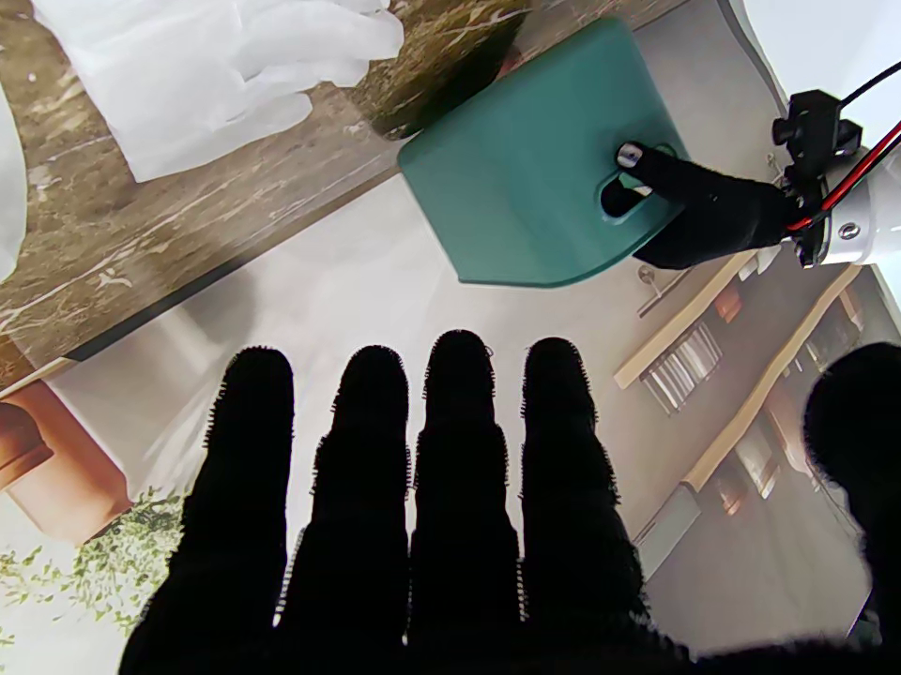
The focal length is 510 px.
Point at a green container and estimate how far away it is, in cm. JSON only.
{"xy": [507, 167], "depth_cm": 35.1}
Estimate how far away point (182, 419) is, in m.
0.55
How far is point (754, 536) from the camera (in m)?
0.85
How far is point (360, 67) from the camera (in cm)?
24.0
